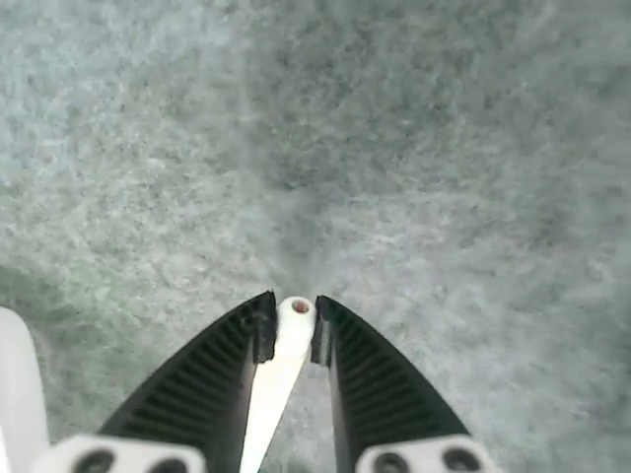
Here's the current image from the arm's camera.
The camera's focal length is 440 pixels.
Judging from the image, how far is the spot at (535, 304) from the spot at (32, 356) (inches)? Number only. Answer: 7.4
Say whether the spot at (32, 356) sits closer to the lens than the spot at (136, 438) does. Return a boolean. Answer: False
Please report the distance between the lens and the spot at (457, 245). Use inches. Number only. Answer: 6.0
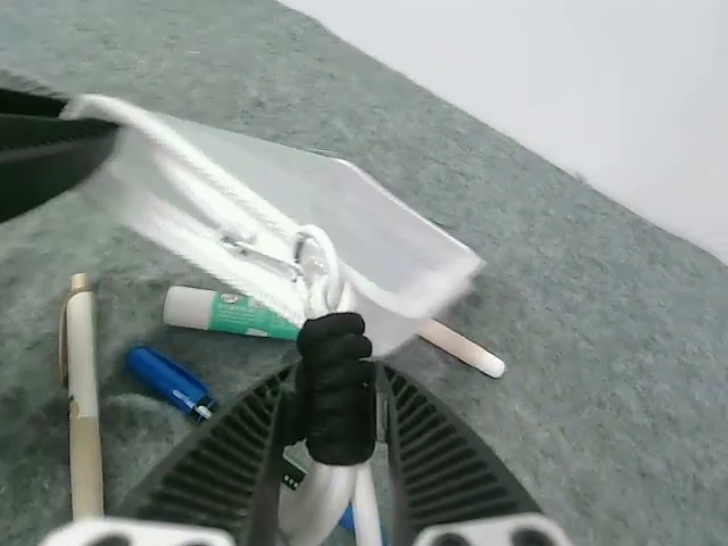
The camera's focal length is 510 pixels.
Judging from the image, how far is the spot at (609, 514) from the spot at (609, 239) (inches)? Number only. Answer: 9.6
Say whether the spot at (201, 464) sits closer to the lens than the spot at (683, 324) does. Return a boolean. Answer: True
Please report the distance between the lens and the spot at (609, 239). Use inches. Number only. Answer: 17.2
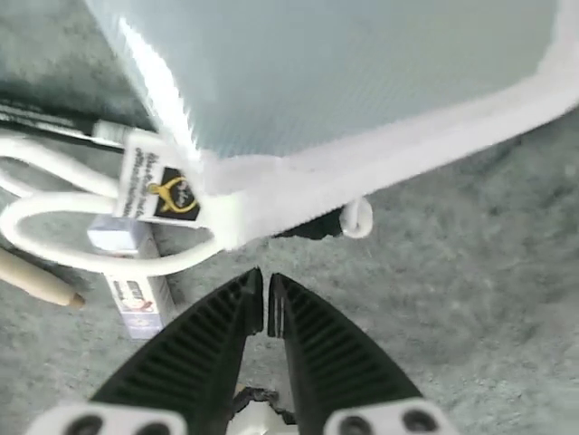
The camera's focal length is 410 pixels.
Judging from the image, how far is the spot at (61, 129) from the spot at (231, 334) (inches)? Number only. Answer: 3.2
Say whether the spot at (121, 303) sits closer to the lens than the spot at (52, 371) does. Return a boolean. Answer: True
Please report the distance between the lens and the spot at (231, 334). Use inches. Number only. Answer: 4.0
